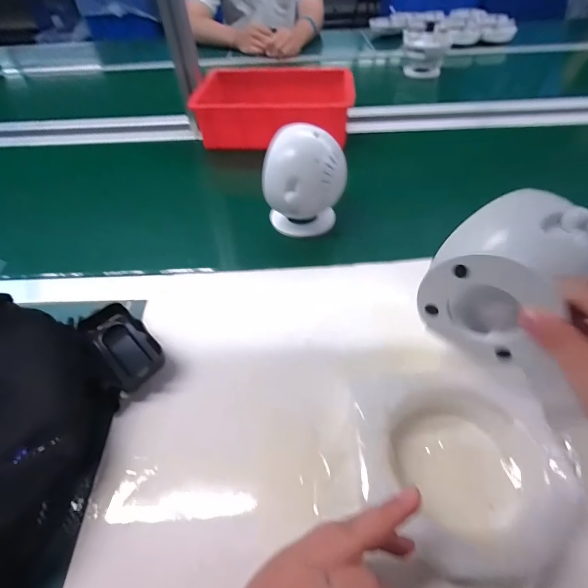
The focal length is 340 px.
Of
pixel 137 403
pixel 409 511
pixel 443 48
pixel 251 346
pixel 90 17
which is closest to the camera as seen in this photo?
pixel 409 511

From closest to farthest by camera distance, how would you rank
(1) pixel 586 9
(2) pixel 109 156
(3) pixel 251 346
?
1. (3) pixel 251 346
2. (2) pixel 109 156
3. (1) pixel 586 9

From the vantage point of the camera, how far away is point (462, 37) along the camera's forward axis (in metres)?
1.085

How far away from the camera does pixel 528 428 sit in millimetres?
259

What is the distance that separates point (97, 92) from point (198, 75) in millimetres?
1223

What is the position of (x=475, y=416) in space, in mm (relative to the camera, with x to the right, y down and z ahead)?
(150, 101, 283)

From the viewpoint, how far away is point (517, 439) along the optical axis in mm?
259

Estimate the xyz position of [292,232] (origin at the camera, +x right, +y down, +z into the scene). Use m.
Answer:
(-0.002, -0.087, 0.490)

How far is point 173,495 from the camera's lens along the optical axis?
0.275 metres

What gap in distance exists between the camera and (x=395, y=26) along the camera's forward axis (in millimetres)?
1174

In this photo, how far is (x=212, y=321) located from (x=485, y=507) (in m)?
0.304

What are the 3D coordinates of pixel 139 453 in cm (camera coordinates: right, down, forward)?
(-13.3, 13.7, 29.4)

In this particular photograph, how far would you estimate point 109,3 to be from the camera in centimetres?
180.2

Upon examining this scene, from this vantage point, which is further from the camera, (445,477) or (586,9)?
(586,9)

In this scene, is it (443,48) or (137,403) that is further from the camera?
(443,48)

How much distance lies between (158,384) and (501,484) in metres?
0.300

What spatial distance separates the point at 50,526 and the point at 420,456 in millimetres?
290

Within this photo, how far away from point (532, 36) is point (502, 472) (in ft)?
6.623

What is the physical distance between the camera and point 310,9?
1.192 meters

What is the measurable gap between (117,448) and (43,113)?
1759 mm

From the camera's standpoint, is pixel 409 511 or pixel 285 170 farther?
pixel 285 170

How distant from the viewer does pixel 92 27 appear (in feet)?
5.953

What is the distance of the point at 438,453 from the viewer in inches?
11.27
